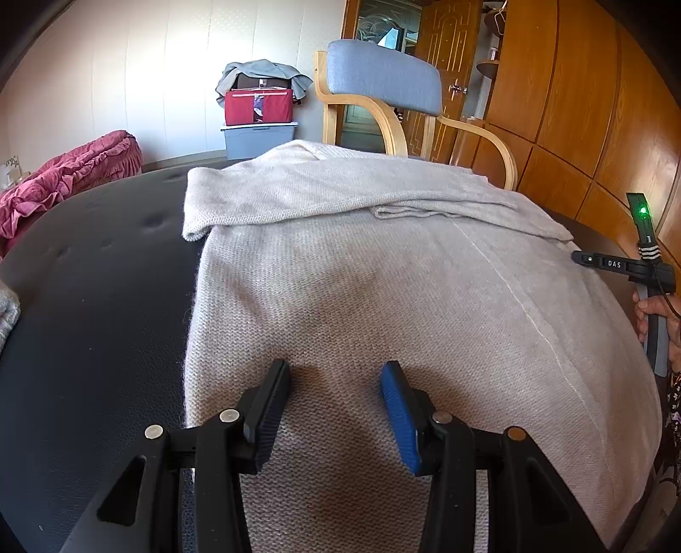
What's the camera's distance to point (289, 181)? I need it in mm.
233
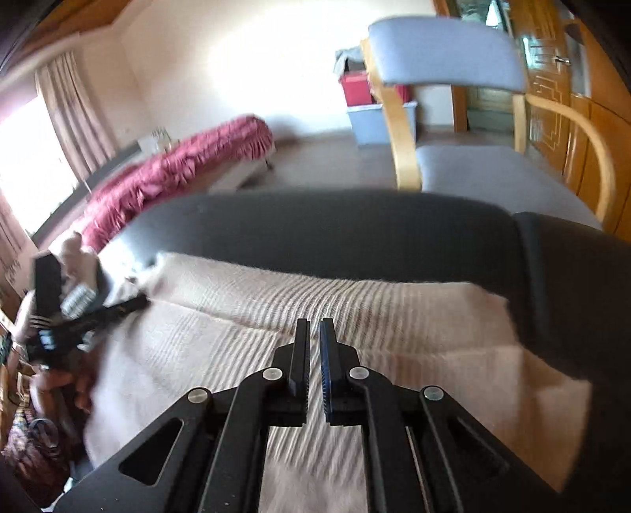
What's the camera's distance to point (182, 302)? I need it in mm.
205
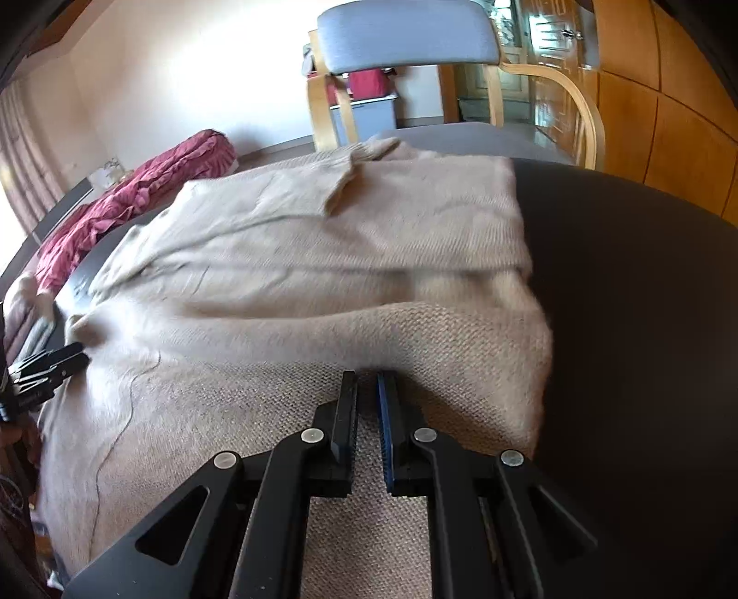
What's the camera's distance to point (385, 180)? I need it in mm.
205
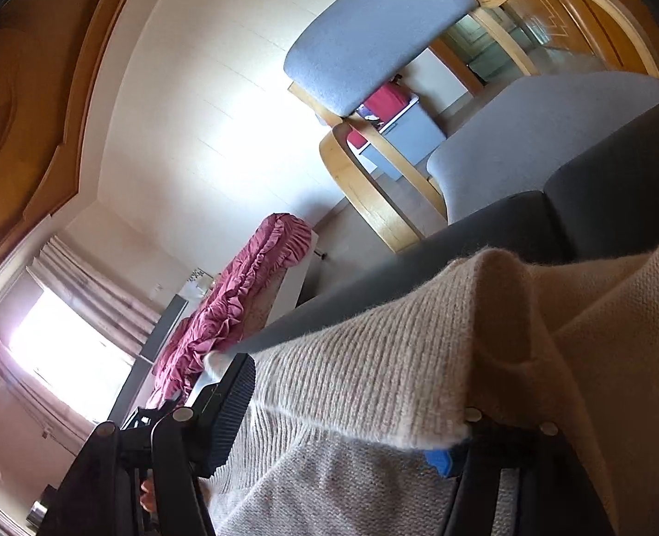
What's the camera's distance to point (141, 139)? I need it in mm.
2318
